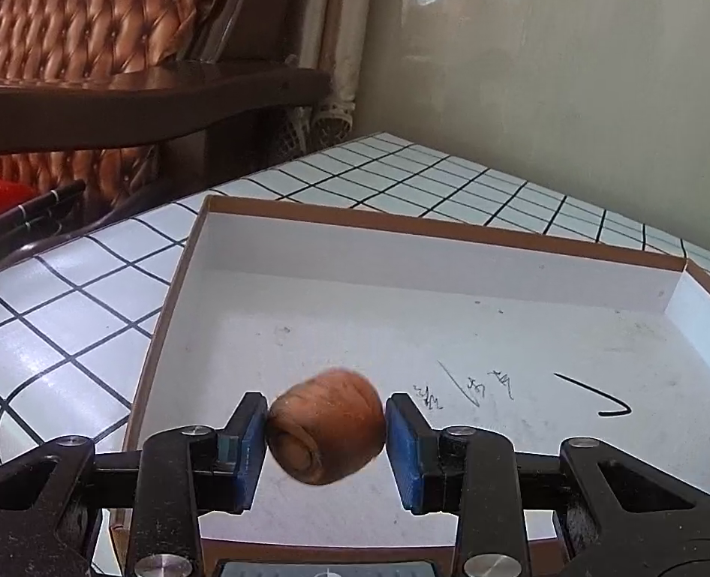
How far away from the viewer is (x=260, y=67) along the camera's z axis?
1.823ft

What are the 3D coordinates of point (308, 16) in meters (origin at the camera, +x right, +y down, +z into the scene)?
(-0.054, -0.333, 0.630)

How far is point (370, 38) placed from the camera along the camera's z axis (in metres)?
0.67

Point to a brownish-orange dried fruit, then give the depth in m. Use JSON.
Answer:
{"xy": [327, 425], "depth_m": 0.132}

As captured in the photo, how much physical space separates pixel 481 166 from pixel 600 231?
0.17 metres

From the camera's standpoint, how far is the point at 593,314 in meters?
0.35

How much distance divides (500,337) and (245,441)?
0.732 ft

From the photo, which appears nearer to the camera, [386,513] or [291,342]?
[386,513]

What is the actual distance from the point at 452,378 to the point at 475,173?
0.37 meters

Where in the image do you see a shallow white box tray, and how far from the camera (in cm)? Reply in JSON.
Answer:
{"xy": [404, 293], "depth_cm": 33.0}

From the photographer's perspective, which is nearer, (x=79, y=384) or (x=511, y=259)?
(x=79, y=384)

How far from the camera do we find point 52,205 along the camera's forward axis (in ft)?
1.80

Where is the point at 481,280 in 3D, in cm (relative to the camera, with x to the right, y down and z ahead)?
(7.7, -0.5, 33.7)

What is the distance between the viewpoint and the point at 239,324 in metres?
0.28

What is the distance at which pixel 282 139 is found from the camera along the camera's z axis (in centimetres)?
66.7

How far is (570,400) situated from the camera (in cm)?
26.7

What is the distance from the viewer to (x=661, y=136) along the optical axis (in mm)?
544

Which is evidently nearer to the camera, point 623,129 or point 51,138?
point 51,138

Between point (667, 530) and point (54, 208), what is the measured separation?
0.63 metres
